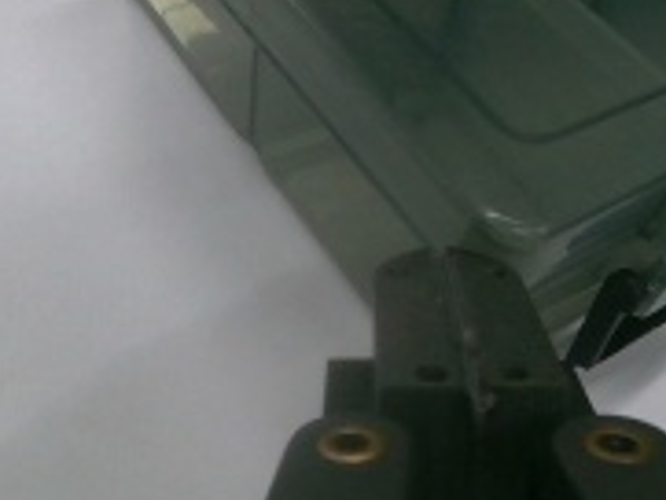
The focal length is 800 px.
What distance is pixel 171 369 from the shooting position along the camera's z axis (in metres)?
0.13

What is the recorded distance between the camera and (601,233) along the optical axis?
0.11 m

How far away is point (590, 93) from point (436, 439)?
64 millimetres

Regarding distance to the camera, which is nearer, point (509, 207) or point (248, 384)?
point (509, 207)

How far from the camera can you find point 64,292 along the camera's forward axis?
137 mm

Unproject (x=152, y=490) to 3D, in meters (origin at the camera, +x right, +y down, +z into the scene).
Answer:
(-0.026, 0.036, 0.118)

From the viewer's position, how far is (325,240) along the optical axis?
14.7 centimetres

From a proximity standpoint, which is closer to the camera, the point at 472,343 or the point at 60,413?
the point at 472,343

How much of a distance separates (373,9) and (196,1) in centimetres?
4.8

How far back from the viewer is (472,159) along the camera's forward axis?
105 millimetres

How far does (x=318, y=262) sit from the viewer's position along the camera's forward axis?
148 mm

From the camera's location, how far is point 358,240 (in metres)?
0.14

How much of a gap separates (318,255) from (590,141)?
0.06 metres

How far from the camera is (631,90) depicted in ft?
0.39

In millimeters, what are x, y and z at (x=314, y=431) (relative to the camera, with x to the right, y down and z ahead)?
(-2, 17, 74)

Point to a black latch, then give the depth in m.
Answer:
(627, 310), 0.106 m

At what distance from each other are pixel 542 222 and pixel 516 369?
2.8 centimetres

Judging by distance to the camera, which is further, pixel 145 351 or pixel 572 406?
pixel 145 351
